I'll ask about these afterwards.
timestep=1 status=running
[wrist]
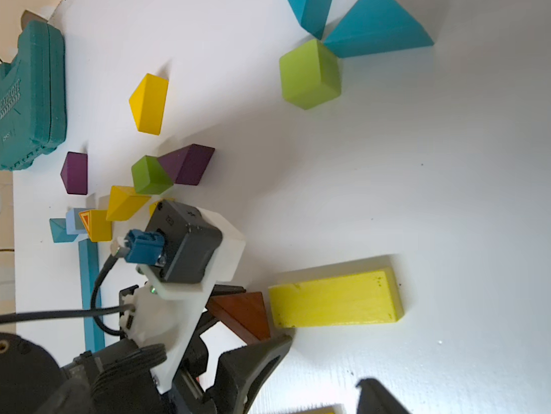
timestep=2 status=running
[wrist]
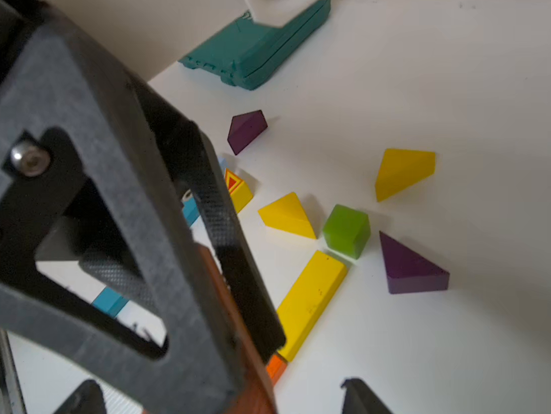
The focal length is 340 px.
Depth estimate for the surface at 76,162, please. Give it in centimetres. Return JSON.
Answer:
{"value_cm": 7.4}
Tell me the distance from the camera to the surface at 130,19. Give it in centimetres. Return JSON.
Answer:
{"value_cm": 9.0}
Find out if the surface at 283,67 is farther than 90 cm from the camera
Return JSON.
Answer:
{"value": false}
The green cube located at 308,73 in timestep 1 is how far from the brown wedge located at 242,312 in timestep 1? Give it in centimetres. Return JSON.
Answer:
{"value_cm": 16.7}
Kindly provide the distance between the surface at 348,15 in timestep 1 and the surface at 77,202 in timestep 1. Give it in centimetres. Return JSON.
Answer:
{"value_cm": 43.3}
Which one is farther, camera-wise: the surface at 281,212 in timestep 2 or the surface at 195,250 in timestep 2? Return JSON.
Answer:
{"value": "surface at 281,212 in timestep 2"}
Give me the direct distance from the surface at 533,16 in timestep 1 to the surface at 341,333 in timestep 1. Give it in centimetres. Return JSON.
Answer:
{"value_cm": 19.5}
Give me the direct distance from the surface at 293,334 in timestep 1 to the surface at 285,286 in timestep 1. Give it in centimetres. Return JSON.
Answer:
{"value_cm": 3.9}
